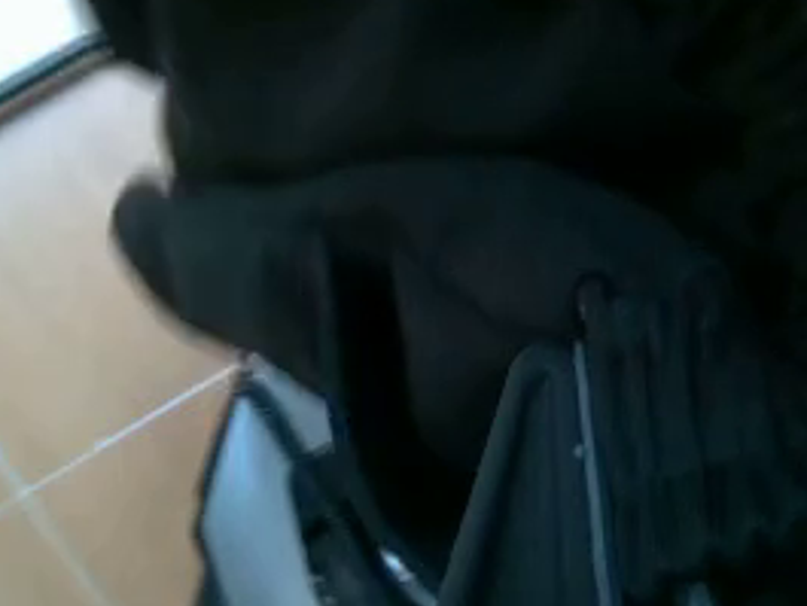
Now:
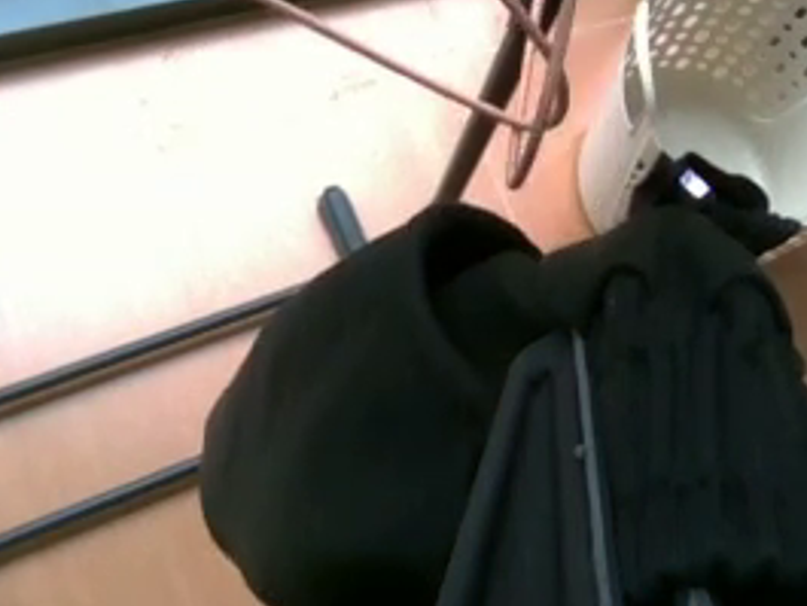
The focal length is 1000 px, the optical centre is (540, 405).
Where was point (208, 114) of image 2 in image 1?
out of view
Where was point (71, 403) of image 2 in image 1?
out of view
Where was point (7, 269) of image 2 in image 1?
out of view
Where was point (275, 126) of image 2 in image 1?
out of view
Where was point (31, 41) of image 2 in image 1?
out of view
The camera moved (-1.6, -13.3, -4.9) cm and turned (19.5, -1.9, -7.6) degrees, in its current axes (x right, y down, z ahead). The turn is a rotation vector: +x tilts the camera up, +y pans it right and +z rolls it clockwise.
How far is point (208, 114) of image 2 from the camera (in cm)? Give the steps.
Match in image 1: out of view, so can't triangulate
Depth ≈ 129.7 cm
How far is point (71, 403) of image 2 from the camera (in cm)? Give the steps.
Match in image 1: out of view, so can't triangulate
Depth ≈ 117.4 cm
